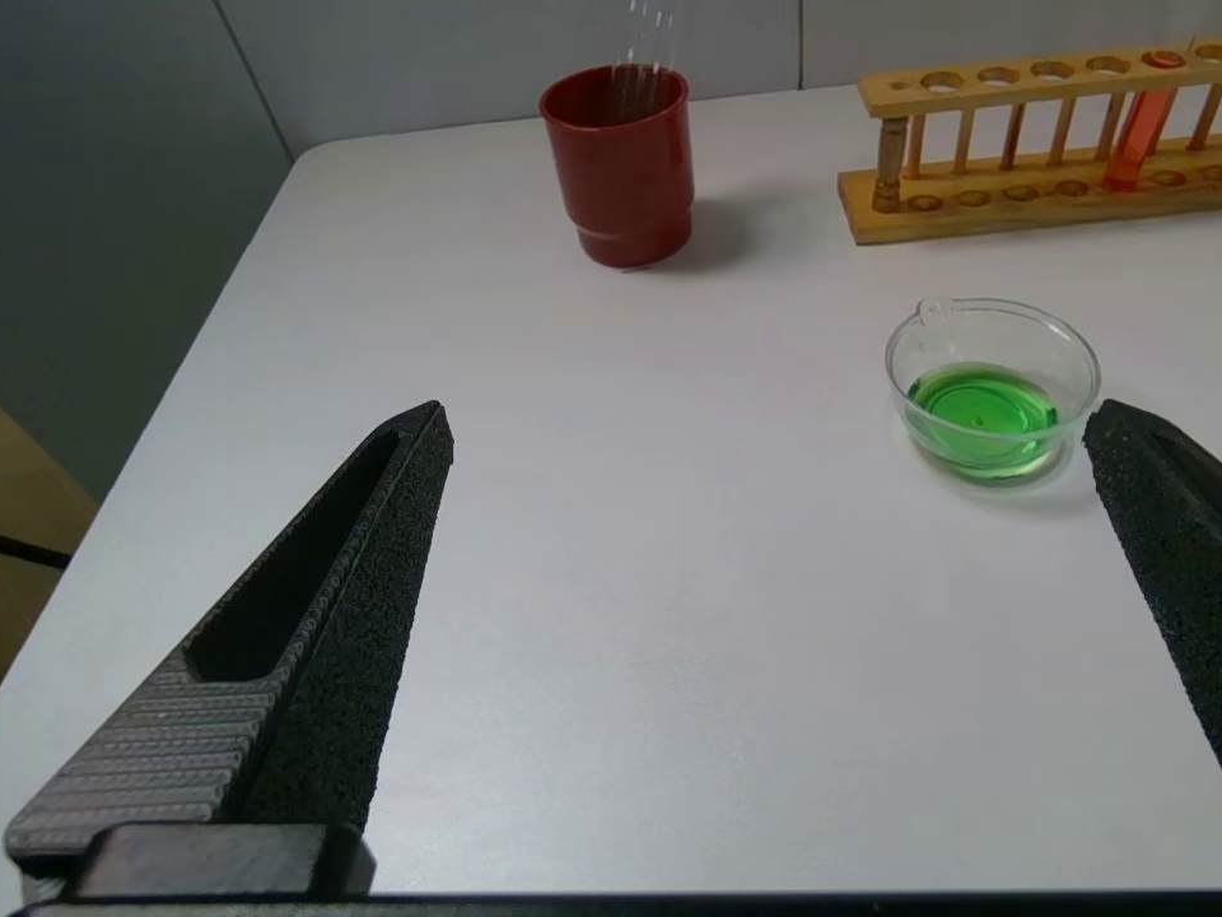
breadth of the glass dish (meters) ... 0.09
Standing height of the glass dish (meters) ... 0.04
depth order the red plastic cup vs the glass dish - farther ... red plastic cup
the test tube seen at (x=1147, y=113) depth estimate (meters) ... 0.45
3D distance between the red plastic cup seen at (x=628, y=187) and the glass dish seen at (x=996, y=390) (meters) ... 0.22
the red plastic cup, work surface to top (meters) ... 0.08
